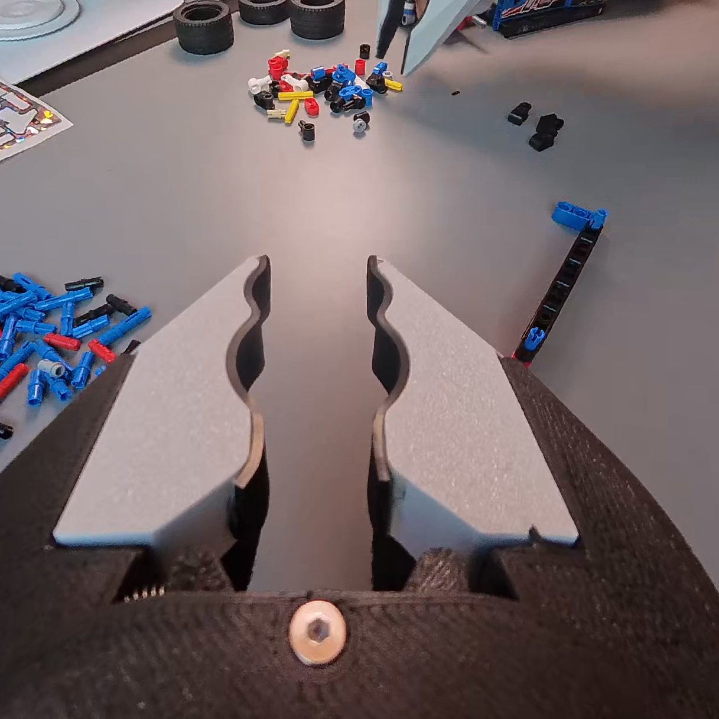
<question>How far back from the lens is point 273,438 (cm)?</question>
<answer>18.2</answer>
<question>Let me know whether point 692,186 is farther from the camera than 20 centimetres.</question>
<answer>yes</answer>
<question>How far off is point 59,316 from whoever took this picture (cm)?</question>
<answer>20.3</answer>
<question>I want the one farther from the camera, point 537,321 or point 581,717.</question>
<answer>point 537,321</answer>
